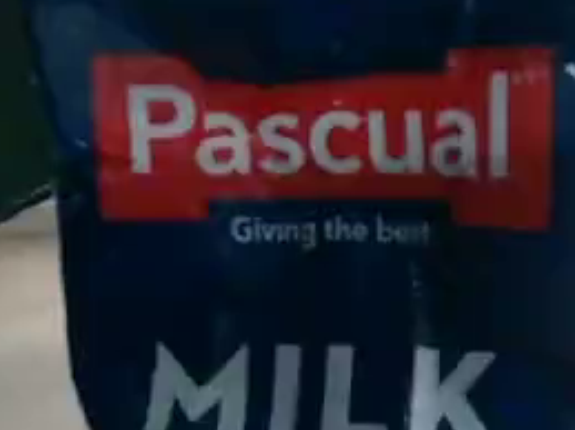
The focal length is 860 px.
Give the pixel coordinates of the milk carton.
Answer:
(345, 322)

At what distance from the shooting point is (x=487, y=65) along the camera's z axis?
0.079 metres

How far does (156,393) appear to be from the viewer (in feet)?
0.296

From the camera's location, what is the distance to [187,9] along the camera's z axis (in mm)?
84

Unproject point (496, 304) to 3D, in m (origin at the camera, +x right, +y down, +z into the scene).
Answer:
(0.020, 0.009, 0.081)

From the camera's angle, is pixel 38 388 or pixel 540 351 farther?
pixel 38 388

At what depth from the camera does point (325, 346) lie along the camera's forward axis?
0.086 metres

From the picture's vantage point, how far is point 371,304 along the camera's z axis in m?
0.085

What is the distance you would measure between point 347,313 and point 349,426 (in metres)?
0.011

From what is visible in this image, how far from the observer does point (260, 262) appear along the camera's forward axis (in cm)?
8.7

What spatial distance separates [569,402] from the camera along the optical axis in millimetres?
80

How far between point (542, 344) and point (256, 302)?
2.9cm

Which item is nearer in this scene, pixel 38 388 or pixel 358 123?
pixel 358 123

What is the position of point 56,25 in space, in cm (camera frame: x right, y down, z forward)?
(-2.1, -1.8, 8.7)

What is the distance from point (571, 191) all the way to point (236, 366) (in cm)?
3.8

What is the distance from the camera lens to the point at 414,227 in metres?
0.083
